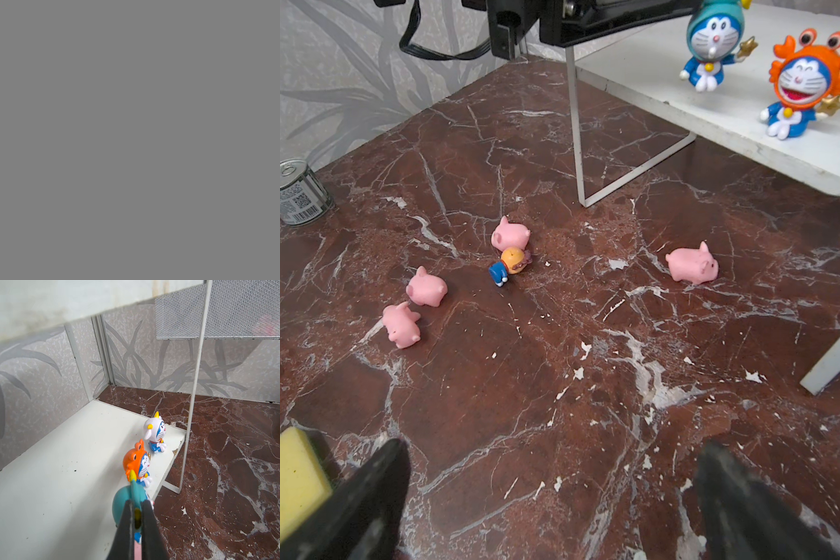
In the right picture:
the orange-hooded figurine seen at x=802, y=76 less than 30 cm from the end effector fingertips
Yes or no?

yes

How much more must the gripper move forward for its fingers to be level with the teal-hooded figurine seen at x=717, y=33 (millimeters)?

About 150 mm.

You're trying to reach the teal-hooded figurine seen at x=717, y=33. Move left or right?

Right, that's it.

